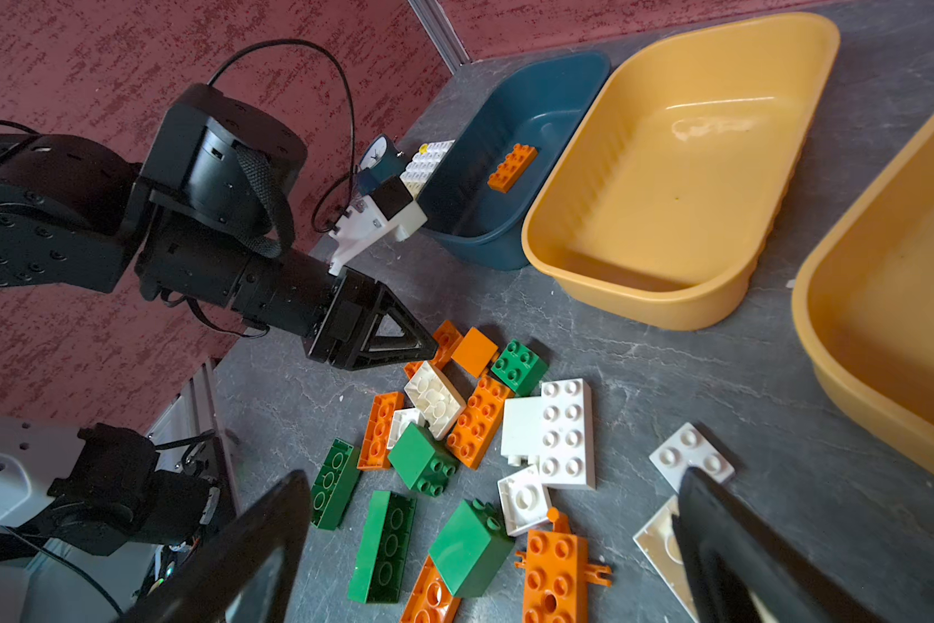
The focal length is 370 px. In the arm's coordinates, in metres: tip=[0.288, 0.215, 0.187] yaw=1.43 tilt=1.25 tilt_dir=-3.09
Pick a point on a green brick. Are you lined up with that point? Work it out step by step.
Green brick: pixel (473, 545)
Going straight down, the gripper lands at: (649, 576)
Error right in the image ~ -0.095 m
Error up in the image ~ 0.016 m
Image right, in the arm's axes = (cos(yaw), sin(yaw)) = (cos(1.43), sin(1.43)) = (0.140, 0.990)
Image up, in the arm's axes = (-sin(yaw), cos(yaw)) = (-0.990, 0.140)
Move = error right * image right + error up * image up = -0.095 * (0.140, 0.990) + 0.016 * (-0.990, 0.140) = (-0.029, -0.092) m
Goal = tip + move = (0.288, 0.215) + (-0.029, -0.092) = (0.259, 0.123) m
Distance to move = sqrt((-0.029)**2 + (-0.092)**2) = 0.096 m
Lined up (within 0.02 m)? 0.096 >= 0.02, so no
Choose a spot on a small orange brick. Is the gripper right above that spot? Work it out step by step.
Small orange brick: pixel (503, 179)
Going straight down, the gripper lands at: (649, 576)
Error right in the image ~ -0.064 m
Error up in the image ~ 0.360 m
Image right, in the arm's axes = (cos(yaw), sin(yaw)) = (cos(1.43), sin(1.43)) = (0.140, 0.990)
Image up, in the arm's axes = (-sin(yaw), cos(yaw)) = (-0.990, 0.140)
Move = error right * image right + error up * image up = -0.064 * (0.140, 0.990) + 0.360 * (-0.990, 0.140) = (-0.365, -0.013) m
Goal = tip + move = (0.288, 0.215) + (-0.365, -0.013) = (-0.077, 0.202) m
Distance to move = sqrt((-0.365)**2 + (-0.013)**2) = 0.365 m
Lined up (within 0.02 m)? 0.365 >= 0.02, so no
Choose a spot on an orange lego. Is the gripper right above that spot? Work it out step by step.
Orange lego: pixel (388, 401)
Going straight down, the gripper lands at: (649, 576)
Error right in the image ~ -0.210 m
Error up in the image ~ 0.139 m
Image right, in the arm's axes = (cos(yaw), sin(yaw)) = (cos(1.43), sin(1.43)) = (0.140, 0.990)
Image up, in the arm's axes = (-sin(yaw), cos(yaw)) = (-0.990, 0.140)
Move = error right * image right + error up * image up = -0.210 * (0.140, 0.990) + 0.139 * (-0.990, 0.140) = (-0.167, -0.188) m
Goal = tip + move = (0.288, 0.215) + (-0.167, -0.188) = (0.121, 0.027) m
Distance to move = sqrt((-0.167)**2 + (-0.188)**2) = 0.251 m
Lined up (within 0.02 m)? 0.251 >= 0.02, so no
